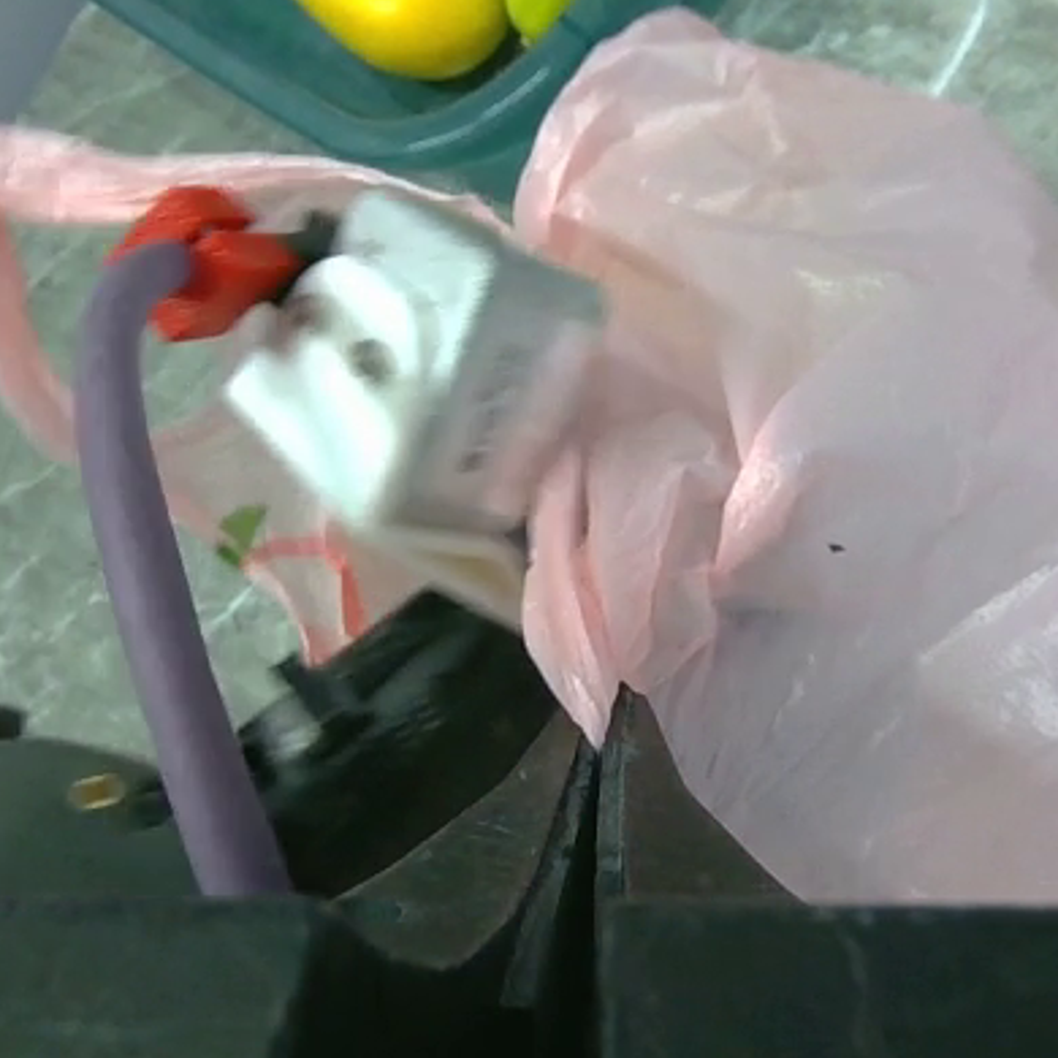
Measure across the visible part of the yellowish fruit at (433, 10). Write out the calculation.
Real size ≈ 8.1 cm
Opposite edges: (307, 10), (505, 10)
Size in pixels = 505 - 307 = 198 px
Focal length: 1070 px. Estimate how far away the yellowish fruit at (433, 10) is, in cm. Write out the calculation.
Distance from the camera = focal length × real size / size in pixels = 1070 × 8.1 / 198 = 43.8 cm
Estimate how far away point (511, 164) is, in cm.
38.3
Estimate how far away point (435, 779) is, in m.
0.198
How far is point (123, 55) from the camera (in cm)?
55.7
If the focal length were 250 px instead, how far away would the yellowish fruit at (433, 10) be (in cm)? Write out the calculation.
Distance from the camera = focal length × real size / size in pixels = 250 × 8.1 / 198 = 10.2 cm
